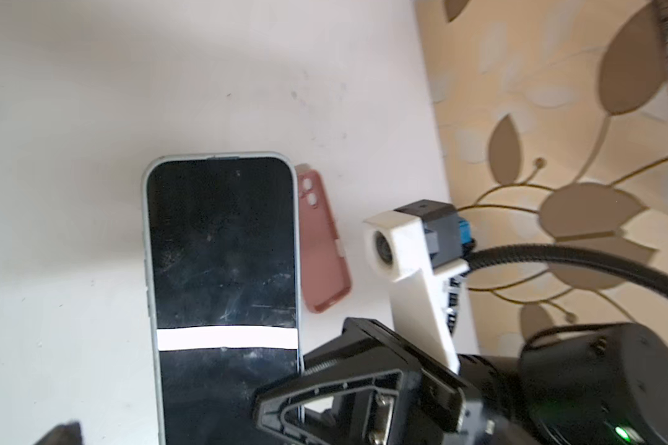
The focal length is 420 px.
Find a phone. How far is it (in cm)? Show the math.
Position in the image: (221, 203)
Edges: (151, 319), (298, 312)
Size in the image = sqrt((298 - 151)^2 + (319 - 312)^2) = 147 px
True size ≈ 7.5 cm
Depth = focal length * true size / size in the image = 420 * 7.5 / 147 = 21.4 cm
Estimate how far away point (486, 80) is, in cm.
71.9
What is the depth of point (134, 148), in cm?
37.4
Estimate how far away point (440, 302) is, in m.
0.240
